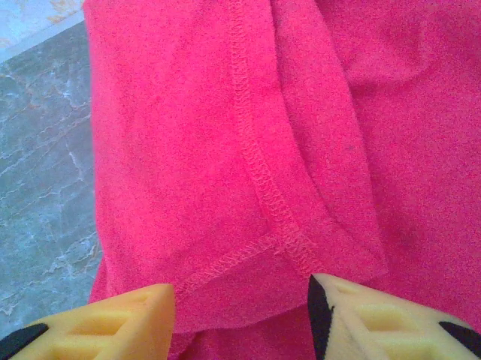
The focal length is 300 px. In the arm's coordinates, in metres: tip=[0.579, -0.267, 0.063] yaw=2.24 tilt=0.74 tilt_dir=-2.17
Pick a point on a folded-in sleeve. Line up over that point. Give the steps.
Folded-in sleeve: at (188, 151)
Going straight down, the gripper lands at: (259, 282)
Offset right in the image ≈ -0.031 m
Offset up in the image ≈ 0.058 m
Image right, in the arm's axes = (cos(yaw), sin(yaw)) = (cos(2.24), sin(2.24)) = (-0.620, 0.784)
Image up, in the arm's axes = (-sin(yaw), cos(yaw)) = (-0.784, -0.620)
Move = offset right × image right + offset up × image up = -0.031 × (-0.620, 0.784) + 0.058 × (-0.784, -0.620) = (-0.026, -0.060) m
New position = tip + move = (0.579, -0.267) + (-0.026, -0.060) = (0.553, -0.327) m
Distance to move = √((-0.026)² + (-0.060)²) = 0.065 m
Lined up to begin with (within 0.02 m)? 0.065 ≥ 0.02, so no
